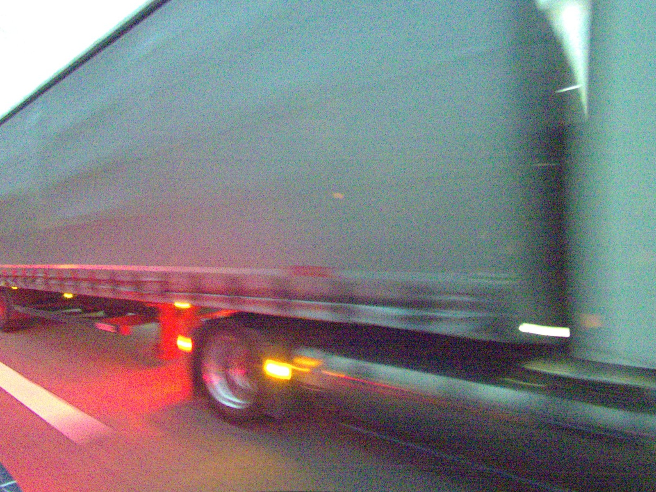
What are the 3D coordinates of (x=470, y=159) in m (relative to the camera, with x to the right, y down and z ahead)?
(0.75, -0.44, 2.21)

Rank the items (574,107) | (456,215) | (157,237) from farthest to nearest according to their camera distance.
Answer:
1. (157,237)
2. (456,215)
3. (574,107)

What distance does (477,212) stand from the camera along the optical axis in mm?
2207

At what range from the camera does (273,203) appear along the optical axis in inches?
122

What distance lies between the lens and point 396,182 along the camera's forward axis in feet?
8.12

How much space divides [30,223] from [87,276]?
92.7 inches

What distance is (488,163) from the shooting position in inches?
85.2

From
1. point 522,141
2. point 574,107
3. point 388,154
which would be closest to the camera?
point 574,107

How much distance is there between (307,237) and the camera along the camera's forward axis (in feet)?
9.32

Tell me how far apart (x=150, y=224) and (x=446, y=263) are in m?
3.04

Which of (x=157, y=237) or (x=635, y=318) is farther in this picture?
(x=157, y=237)

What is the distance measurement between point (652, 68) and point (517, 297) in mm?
1088

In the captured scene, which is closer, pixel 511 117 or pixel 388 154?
pixel 511 117

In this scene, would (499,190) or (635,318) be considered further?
(499,190)

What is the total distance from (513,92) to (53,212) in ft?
19.6

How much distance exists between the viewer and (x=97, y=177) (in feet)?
15.4

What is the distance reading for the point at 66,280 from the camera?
5372mm

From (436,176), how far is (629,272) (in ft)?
3.17

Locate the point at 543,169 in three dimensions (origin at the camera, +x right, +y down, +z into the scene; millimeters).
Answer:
(1020, -351, 2019)

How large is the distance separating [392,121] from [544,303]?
50.1 inches

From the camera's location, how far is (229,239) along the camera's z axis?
3.35 m

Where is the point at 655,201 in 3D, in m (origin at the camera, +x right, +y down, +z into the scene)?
(1.34, -0.18, 1.78)

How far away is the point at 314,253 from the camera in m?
2.82
